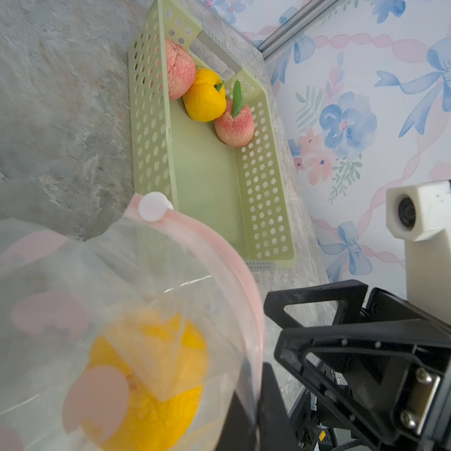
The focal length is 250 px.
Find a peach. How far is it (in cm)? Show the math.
Location: (233, 129)
Edges: (225, 143), (247, 106)
Apparent size = sqrt((247 - 225)^2 + (143 - 106)^2) = 43 px
Real size ≈ 6.5 cm
Distance = focal length * real size / apparent size = 250 * 6.5 / 43 = 37.8 cm
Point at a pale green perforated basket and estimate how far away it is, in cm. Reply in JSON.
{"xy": [221, 183], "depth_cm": 40.9}
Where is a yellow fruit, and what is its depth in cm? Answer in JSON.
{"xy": [203, 99], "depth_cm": 35.7}
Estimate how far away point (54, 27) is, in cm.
25.6
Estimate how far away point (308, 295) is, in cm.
18.1
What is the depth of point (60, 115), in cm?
24.0
